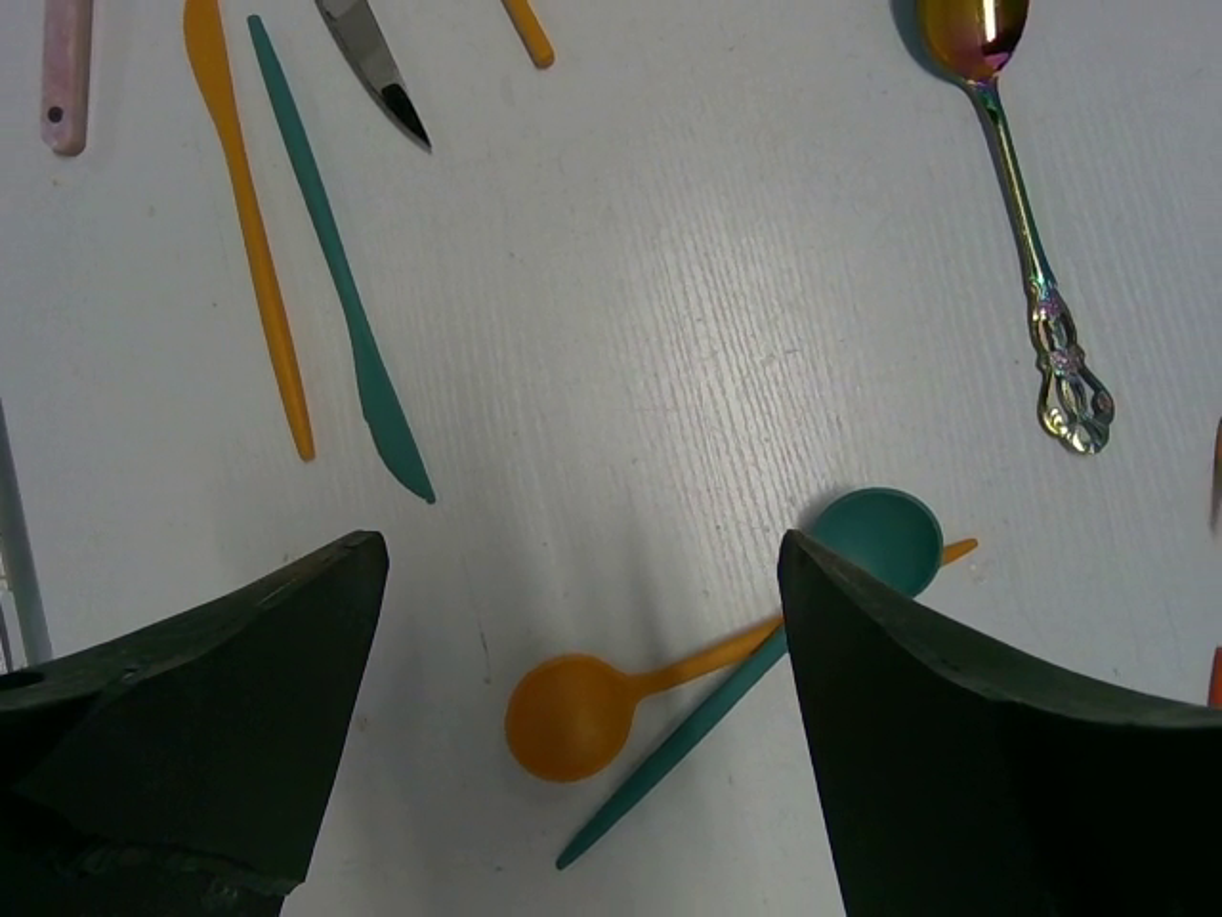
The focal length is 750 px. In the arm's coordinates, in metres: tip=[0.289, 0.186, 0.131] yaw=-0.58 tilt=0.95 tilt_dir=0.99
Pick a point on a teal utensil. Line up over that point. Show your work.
Teal utensil: at (379, 402)
Where the gripper would land: (593, 537)
Error right in the picture: about -0.078 m
Error up in the picture: about 0.048 m
Picture right, in the arm's axes = (cos(yaw), sin(yaw)) = (cos(-0.58), sin(-0.58)) = (0.836, -0.548)
Picture up, in the arm's axes = (-sin(yaw), cos(yaw)) = (0.548, 0.836)
Move = error right * picture right + error up * picture up = -0.078 * (0.836, -0.548) + 0.048 * (0.548, 0.836) = (-0.039, 0.083) m
Goal = tip + move = (0.289, 0.186) + (-0.039, 0.083) = (0.250, 0.269) m
Distance to move = sqrt((-0.039)^2 + 0.083^2) = 0.092 m
Already lined up (within 0.02 m)? 0.092 >= 0.02, so no
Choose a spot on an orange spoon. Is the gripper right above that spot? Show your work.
Orange spoon: at (569, 711)
Where the gripper would land: (593, 537)
Error right in the picture: about -0.007 m
Error up in the picture: about -0.059 m
Picture right, in the arm's axes = (cos(yaw), sin(yaw)) = (cos(-0.58), sin(-0.58)) = (0.836, -0.548)
Picture up, in the arm's axes = (-sin(yaw), cos(yaw)) = (0.548, 0.836)
Move = error right * picture right + error up * picture up = -0.007 * (0.836, -0.548) + (-0.059) * (0.548, 0.836) = (-0.038, -0.045) m
Goal = tip + move = (0.289, 0.186) + (-0.038, -0.045) = (0.251, 0.141) m
Distance to move = sqrt((-0.038)^2 + (-0.045)^2) = 0.059 m
Lined up (within 0.02 m)? 0.059 >= 0.02, so no
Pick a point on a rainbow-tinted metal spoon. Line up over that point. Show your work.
Rainbow-tinted metal spoon: at (974, 37)
Where the gripper would land: (593, 537)
Error right in the picture: about 0.131 m
Error up in the picture: about 0.176 m
Picture right, in the arm's axes = (cos(yaw), sin(yaw)) = (cos(-0.58), sin(-0.58)) = (0.836, -0.548)
Picture up, in the arm's axes = (-sin(yaw), cos(yaw)) = (0.548, 0.836)
Move = error right * picture right + error up * picture up = 0.131 * (0.836, -0.548) + 0.176 * (0.548, 0.836) = (0.206, 0.075) m
Goal = tip + move = (0.289, 0.186) + (0.206, 0.075) = (0.495, 0.261) m
Distance to move = sqrt(0.206^2 + 0.075^2) = 0.219 m
Already lined up (within 0.02 m)? 0.219 >= 0.02, so no
